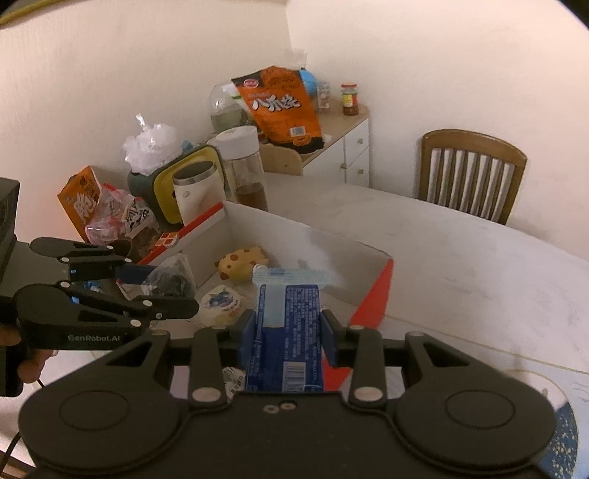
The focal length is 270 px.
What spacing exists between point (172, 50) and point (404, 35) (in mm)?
818

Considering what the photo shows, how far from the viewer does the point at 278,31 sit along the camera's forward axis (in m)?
0.880

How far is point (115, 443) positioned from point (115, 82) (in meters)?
0.755

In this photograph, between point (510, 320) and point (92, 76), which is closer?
point (510, 320)

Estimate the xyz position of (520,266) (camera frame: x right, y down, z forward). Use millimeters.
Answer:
(410, 27, 358)

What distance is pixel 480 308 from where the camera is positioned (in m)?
0.324

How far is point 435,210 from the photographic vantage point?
1.656 feet

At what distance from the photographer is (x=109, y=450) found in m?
0.033

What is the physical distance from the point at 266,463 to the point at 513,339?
0.403 m

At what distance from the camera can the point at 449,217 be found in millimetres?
481

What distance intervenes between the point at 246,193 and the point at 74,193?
0.389 meters

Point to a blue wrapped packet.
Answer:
(285, 332)

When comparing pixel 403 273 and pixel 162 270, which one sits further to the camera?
pixel 403 273

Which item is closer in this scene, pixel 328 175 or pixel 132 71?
pixel 132 71

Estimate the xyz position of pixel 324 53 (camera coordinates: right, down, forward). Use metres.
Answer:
(0.149, -0.842, 0.941)

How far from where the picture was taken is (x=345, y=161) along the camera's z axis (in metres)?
0.917

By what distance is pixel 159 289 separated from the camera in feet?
0.686

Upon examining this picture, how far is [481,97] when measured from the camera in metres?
0.714
